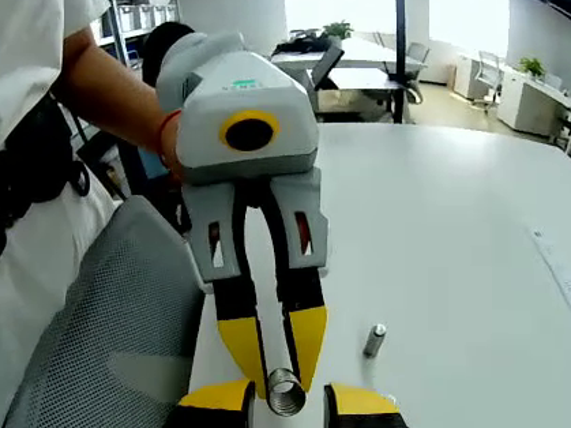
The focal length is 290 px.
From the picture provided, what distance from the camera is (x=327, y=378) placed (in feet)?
0.880

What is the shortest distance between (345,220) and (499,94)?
4.488 m

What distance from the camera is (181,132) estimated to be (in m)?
0.132

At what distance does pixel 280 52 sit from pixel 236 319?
2725mm

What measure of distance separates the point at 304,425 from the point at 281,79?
289 millimetres

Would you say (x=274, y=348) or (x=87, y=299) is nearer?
(x=87, y=299)

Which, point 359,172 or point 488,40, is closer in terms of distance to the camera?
point 359,172

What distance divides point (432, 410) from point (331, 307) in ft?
0.579

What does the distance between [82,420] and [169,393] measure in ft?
0.394

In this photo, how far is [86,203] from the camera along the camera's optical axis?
23.0 centimetres

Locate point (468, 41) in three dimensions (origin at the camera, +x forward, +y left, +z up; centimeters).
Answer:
(335.0, -289.1, 286.4)

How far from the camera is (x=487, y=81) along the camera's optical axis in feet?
10.171

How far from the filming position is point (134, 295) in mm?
290

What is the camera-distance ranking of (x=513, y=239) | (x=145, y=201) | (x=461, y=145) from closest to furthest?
1. (x=145, y=201)
2. (x=513, y=239)
3. (x=461, y=145)

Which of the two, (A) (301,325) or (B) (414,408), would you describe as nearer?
(A) (301,325)

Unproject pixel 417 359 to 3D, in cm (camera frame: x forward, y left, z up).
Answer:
(27.3, -15.2, -16.0)

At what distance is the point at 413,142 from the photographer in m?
0.681

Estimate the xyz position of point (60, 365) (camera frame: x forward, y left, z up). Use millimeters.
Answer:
(179, 209, -133)

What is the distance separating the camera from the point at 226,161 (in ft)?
0.480

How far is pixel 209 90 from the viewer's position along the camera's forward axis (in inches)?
4.65

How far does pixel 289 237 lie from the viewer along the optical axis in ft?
0.518

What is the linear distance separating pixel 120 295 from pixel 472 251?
1.628 feet

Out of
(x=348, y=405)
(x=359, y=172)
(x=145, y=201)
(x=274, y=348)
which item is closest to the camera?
(x=348, y=405)
